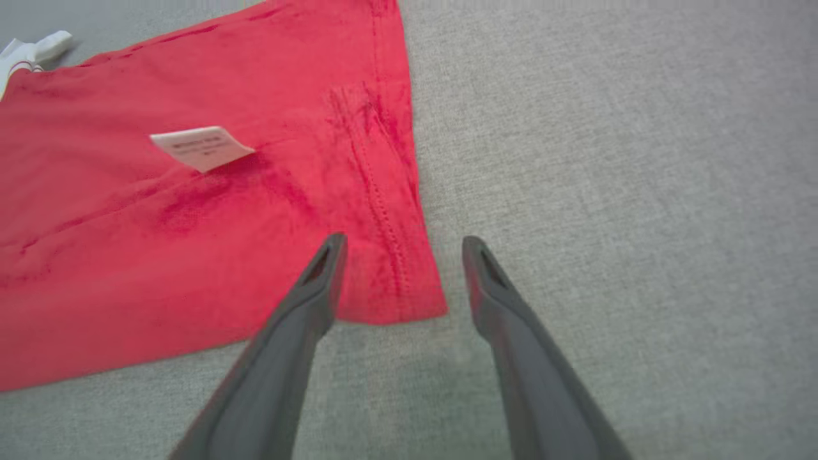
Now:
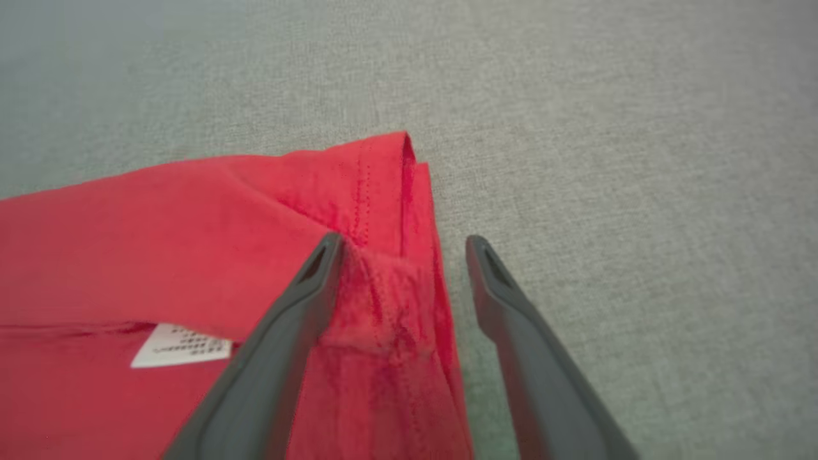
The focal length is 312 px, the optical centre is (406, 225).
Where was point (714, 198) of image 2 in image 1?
[634, 67]
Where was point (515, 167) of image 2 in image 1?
[472, 58]
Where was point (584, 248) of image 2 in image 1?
[525, 110]
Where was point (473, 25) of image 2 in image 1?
out of view
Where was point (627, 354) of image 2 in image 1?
[556, 177]
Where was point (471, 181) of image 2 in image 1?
[436, 70]
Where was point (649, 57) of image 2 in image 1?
out of view
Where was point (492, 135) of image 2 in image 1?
[454, 37]
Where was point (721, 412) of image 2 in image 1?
[632, 213]
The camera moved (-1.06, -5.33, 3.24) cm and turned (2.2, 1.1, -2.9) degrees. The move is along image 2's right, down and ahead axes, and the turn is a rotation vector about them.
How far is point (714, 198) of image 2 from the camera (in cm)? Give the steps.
Match in image 1: (634, 67)
Lens distortion: too large to triangulate
Depth ≈ 11.5 cm
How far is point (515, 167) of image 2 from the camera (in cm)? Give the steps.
Match in image 1: (472, 58)
Lens distortion: small
Without the rotation = (472, 58) rotated by (-2.2, -1.1, 2.9) degrees = (472, 77)
Disparity in y = 77 - 167 = -90 px
Pixels from centre = 77 - 225 = -148 px
Depth = (focal length × move down - pixels from centre × move ahead) / disparity = (312 × (-5.33) - (-148) × 3.24) / (-90) = (-1662.96 - (-479.52)) / (-90) = -1183.44 / (-90) = 13.1 cm
